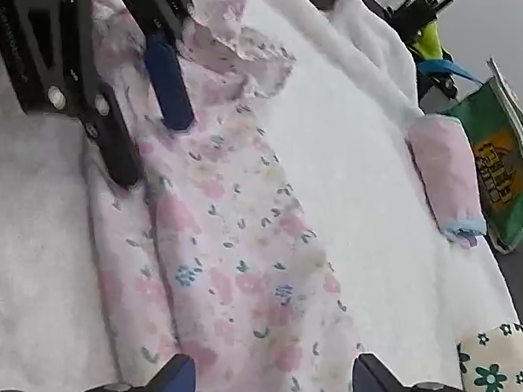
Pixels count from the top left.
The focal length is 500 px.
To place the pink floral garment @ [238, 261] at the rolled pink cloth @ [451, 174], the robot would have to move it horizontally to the right in the image.
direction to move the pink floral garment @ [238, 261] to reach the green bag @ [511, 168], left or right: right
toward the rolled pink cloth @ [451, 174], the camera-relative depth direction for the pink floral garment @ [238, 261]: farther
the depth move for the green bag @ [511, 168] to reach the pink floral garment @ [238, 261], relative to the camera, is closer
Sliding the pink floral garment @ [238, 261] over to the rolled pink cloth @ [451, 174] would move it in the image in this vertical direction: up.
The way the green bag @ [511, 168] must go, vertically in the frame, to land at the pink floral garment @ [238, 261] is down.
